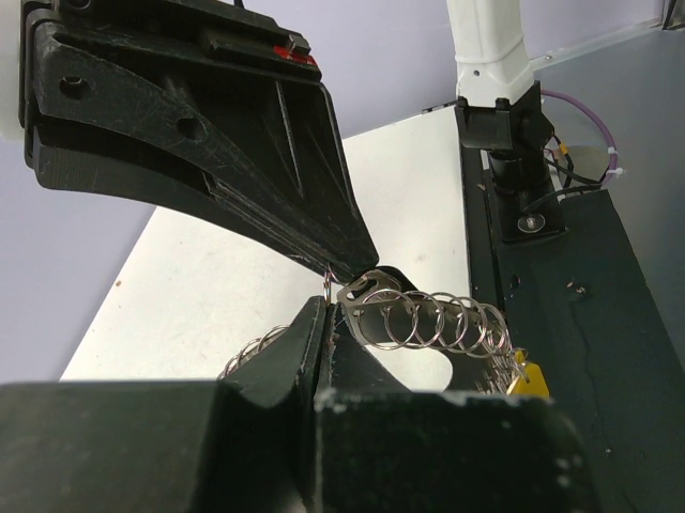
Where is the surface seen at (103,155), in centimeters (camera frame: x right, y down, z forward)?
(-8.1, -3.6, 14.3)

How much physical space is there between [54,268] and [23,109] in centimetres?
74.9

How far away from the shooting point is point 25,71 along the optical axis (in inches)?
5.14

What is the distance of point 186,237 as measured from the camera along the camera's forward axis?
2.752 ft

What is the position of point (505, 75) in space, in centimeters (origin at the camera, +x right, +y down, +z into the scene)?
(16.2, -18.2, 40.9)

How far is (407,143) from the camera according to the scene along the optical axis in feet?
2.363

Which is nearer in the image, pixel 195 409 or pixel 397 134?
pixel 195 409

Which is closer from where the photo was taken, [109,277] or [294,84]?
[294,84]

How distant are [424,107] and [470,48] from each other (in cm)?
41.0

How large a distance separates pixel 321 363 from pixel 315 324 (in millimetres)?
27

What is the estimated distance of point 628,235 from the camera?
443 mm

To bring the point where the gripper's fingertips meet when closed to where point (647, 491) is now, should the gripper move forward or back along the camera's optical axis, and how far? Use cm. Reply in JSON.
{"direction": "forward", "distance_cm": 16.1}

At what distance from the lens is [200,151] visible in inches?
5.66

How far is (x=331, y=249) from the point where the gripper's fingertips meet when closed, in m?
0.025

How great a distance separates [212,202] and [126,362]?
24.17 inches

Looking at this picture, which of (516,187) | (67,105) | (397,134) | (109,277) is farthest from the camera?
(109,277)

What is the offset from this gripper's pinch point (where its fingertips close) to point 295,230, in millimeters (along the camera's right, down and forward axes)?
(-12, -29, 10)

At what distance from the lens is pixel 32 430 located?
1.23 inches

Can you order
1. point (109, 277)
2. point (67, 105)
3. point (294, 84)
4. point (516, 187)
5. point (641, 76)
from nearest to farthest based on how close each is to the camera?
point (67, 105) → point (294, 84) → point (516, 187) → point (641, 76) → point (109, 277)

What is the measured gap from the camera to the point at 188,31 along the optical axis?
0.150 m

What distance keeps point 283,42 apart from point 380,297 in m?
0.111

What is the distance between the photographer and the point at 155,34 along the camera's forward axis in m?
0.143

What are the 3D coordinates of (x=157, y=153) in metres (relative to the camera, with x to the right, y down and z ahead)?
(-0.067, -0.040, 0.154)

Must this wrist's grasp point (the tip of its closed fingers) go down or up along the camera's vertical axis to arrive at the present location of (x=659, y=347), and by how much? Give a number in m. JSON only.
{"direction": "down", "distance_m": 0.059}

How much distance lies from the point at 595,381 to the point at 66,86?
16.79 inches

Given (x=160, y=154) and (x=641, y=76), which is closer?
(x=160, y=154)

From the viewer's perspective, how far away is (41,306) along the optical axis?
28.56 inches
